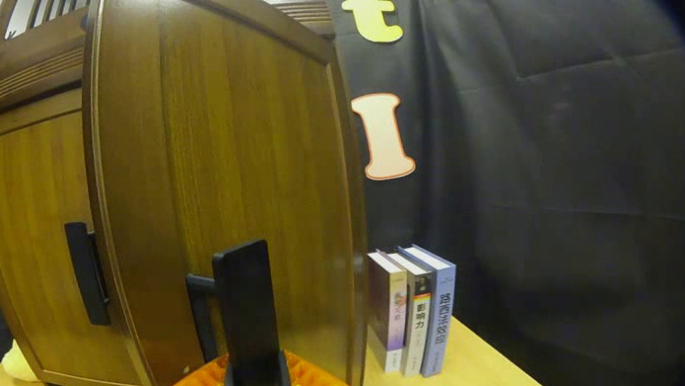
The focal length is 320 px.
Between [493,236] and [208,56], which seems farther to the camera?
[493,236]

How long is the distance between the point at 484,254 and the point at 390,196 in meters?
0.31

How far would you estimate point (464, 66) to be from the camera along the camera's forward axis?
29.24 inches

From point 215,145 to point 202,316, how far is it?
9.0 centimetres

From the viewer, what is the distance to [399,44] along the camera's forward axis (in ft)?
2.55

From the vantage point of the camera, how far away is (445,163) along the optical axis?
80.3 centimetres

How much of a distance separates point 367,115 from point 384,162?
138mm

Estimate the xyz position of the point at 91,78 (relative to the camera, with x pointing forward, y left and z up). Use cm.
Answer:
(7.8, 8.4, 4.9)

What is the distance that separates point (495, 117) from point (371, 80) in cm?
33.6

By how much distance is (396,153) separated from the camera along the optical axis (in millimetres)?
798

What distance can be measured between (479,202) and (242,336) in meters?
0.76

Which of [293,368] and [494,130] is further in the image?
[494,130]

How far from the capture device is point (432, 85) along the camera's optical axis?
0.79 metres

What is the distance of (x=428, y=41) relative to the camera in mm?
780

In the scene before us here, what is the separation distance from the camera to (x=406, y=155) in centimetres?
80.3

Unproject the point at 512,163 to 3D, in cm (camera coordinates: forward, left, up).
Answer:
(72.9, -44.3, 9.0)

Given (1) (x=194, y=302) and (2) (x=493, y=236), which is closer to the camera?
(1) (x=194, y=302)

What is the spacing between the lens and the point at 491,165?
730mm

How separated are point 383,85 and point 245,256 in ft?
2.52

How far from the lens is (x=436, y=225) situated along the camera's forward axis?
822mm

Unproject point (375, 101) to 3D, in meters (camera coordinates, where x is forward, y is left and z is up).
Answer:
(0.780, -0.093, 0.263)
